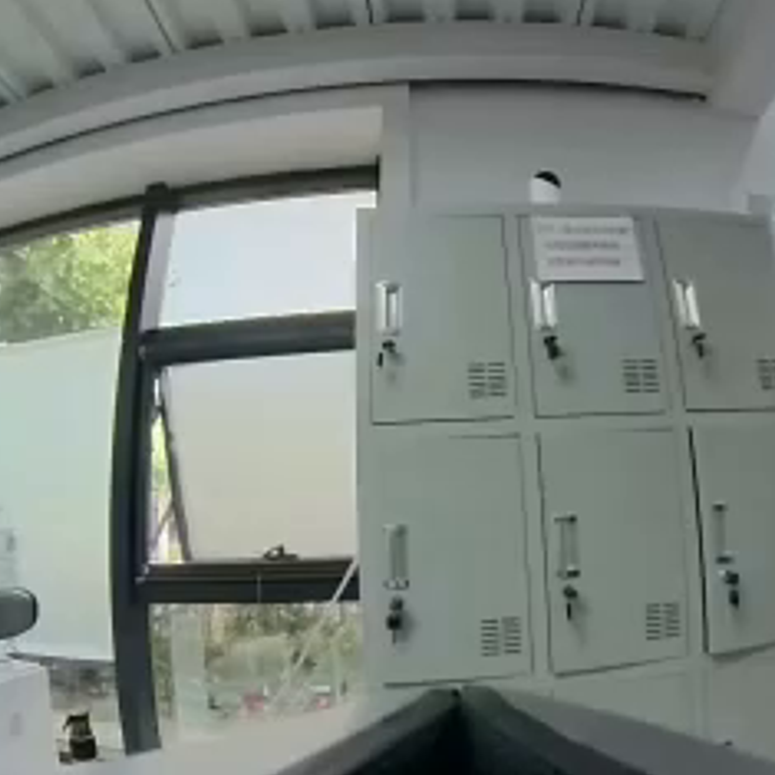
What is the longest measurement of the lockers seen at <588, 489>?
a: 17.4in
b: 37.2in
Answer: a: 17.4in
